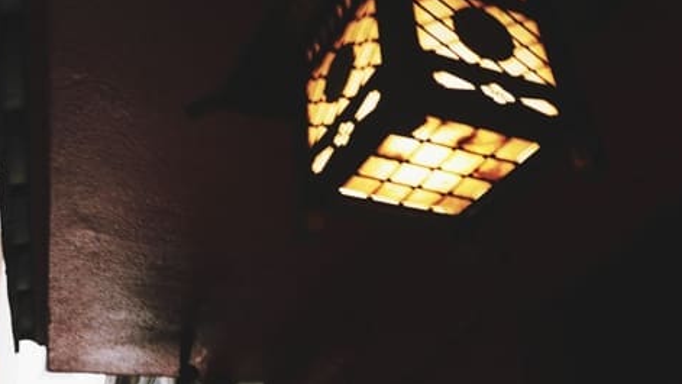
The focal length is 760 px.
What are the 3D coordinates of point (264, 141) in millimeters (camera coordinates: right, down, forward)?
(-511, -333, 5060)

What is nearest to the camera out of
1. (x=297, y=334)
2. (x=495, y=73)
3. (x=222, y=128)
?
(x=495, y=73)

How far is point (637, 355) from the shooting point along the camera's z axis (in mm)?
4845

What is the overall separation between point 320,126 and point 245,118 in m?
1.77

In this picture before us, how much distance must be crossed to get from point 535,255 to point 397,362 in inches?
86.0

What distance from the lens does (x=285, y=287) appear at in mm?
7179

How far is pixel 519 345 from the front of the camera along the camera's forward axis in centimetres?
542

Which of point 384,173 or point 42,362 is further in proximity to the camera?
point 42,362

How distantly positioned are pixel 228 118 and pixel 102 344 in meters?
4.46

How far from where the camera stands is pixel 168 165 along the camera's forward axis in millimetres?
5153

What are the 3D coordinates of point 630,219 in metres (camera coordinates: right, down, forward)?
(1.66, 0.17, 4.68)

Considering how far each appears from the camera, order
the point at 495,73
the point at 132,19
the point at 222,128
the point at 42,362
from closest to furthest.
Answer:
the point at 495,73 < the point at 132,19 < the point at 222,128 < the point at 42,362

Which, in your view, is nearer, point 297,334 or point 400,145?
point 400,145

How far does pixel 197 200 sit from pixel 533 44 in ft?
10.3

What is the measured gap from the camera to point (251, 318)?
7797 millimetres

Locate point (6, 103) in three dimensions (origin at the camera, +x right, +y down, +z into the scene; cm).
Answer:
(-239, -64, 527)

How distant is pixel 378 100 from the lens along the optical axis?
2593 mm

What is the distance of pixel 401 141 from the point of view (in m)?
2.75

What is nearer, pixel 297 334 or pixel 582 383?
pixel 582 383

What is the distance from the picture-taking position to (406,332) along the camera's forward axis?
6954 mm

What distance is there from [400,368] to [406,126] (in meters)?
4.87

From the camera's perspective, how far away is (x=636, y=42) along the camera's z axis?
14.0 ft

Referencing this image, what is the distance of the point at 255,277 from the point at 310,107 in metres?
3.94
